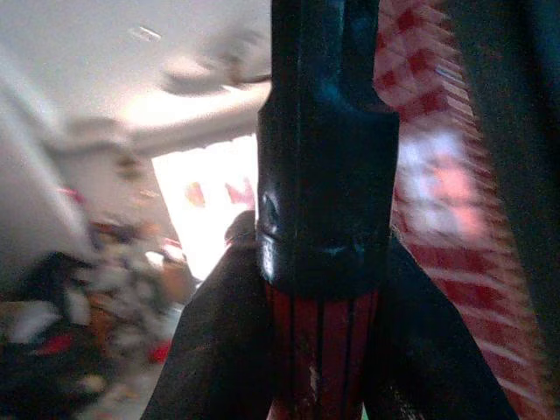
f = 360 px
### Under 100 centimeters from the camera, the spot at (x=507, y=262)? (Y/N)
Y.

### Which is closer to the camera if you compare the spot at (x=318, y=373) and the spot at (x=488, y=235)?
The spot at (x=318, y=373).

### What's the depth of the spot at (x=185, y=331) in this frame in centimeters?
~6 centimeters.

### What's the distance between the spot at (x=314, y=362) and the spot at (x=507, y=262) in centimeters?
~46 centimeters.

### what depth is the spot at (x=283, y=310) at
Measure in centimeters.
~6 centimeters.

